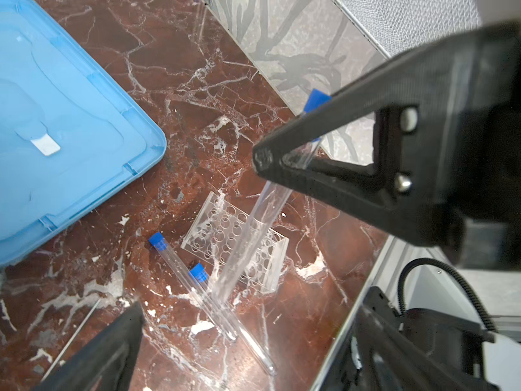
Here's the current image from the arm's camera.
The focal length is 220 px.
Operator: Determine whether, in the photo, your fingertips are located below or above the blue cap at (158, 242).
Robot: below
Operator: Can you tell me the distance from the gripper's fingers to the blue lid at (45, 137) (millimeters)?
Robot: 333 mm
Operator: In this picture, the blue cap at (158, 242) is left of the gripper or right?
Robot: left
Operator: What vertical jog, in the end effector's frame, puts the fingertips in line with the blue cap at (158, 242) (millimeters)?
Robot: 85 mm down
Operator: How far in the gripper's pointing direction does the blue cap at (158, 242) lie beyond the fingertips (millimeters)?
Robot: 161 mm
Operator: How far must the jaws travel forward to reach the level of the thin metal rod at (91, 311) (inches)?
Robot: 3.8 in
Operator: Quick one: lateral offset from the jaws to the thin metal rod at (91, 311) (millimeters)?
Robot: 164 mm to the left
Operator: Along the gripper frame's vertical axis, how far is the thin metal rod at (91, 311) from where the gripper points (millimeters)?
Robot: 120 mm down
